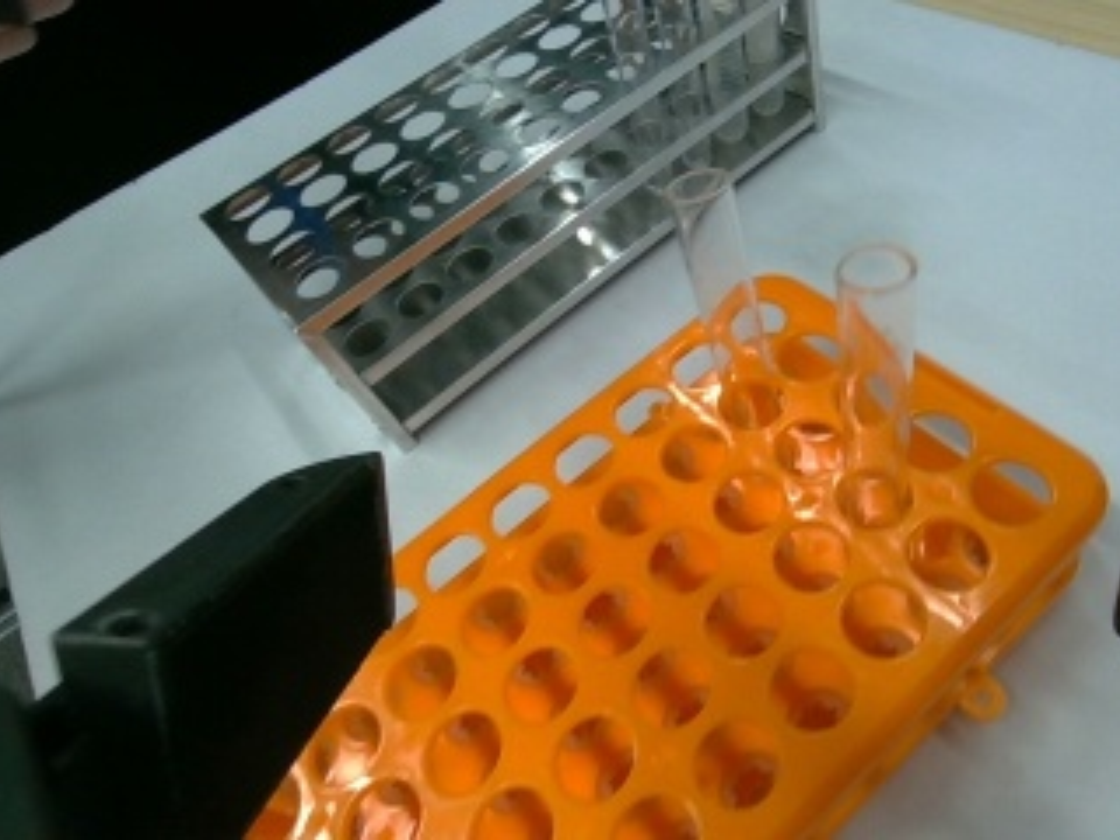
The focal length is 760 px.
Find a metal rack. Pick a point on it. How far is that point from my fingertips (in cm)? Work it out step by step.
Where the fingertips would meet: pixel (735, 464), depth: about 11.2 cm
Metal rack: pixel (425, 236), depth: about 25.6 cm
Ahead = object depth - fingertip depth = 25.6 - 11.2 = 14.4 cm
Right of the fingertips: about -9.3 cm
Down from the fingertips: about -6.8 cm
Total distance = sqrt(ahead^2 + right^2 + down^2) = sqrt(14.4^2 + (-9.3)^2 + (-6.8)^2) = 18.4 cm
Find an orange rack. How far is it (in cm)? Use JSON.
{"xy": [677, 656], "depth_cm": 17.7}
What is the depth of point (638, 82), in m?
0.284
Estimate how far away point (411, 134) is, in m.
0.296
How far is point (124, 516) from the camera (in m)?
0.314
